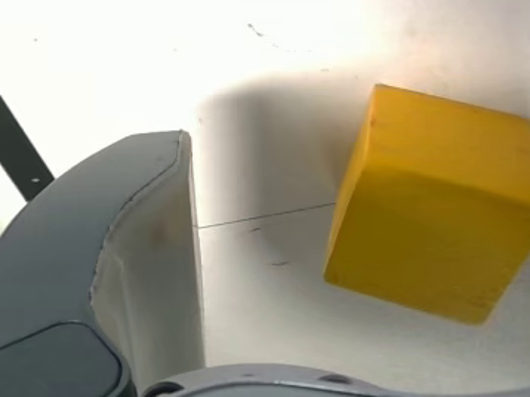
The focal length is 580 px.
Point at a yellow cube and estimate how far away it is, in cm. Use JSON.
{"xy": [444, 208], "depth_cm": 12.1}
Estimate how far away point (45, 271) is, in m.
0.08
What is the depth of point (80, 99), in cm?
19.0
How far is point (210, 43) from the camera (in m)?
0.16
